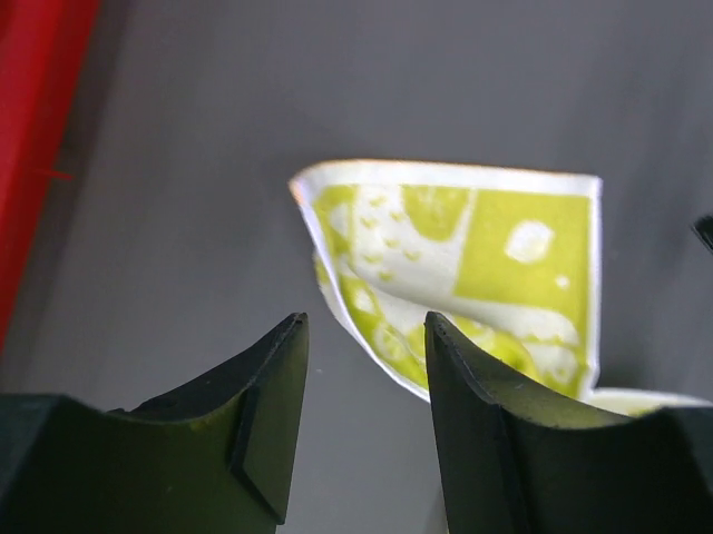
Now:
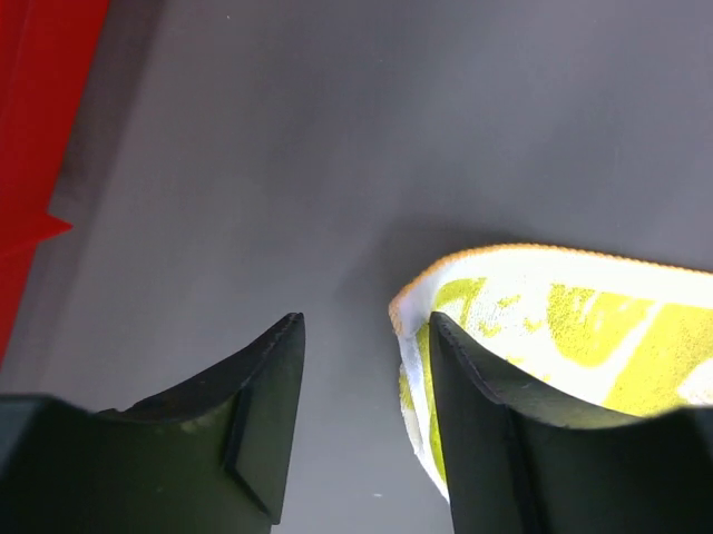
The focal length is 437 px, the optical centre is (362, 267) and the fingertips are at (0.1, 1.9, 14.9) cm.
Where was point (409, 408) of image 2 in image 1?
[326, 284]
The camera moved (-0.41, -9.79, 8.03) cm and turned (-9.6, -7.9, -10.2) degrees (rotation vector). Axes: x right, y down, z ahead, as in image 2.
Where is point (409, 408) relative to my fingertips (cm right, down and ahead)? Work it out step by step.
Same point in image 1: (326, 284)
Lens distortion: small
Corrected for the turn = (326, 284) rotated by (9.6, 7.9, 10.2) degrees = (390, 209)
Shift in y = 209 - 408 = -199 px
Pixels from centre = 209 - 267 = -58 px
Depth = (focal length × move down - pixels from centre × move ahead) / shift = (437 × (-9.79) - (-58) × 8.03) / (-199) = (-4278.23 - (-465.74)) / (-199) = -3812.49 / (-199) = 19.2 cm
Right of the camera = (x - centre x) × depth / focal length = (409 - 362) × 19.2 / 437 = 2.1 cm
Down from the camera = (y - centre y) × depth / focal length = (408 - 267) × 19.2 / 437 = 6.2 cm
From the fingertips = (right, down, depth) - fingertips = (2.1, 6.2, 19.2) - (0.1, 1.9, 14.9) = (2.0, 4.3, 4.3) cm
If I closed now, would that point be between the fingertips? no
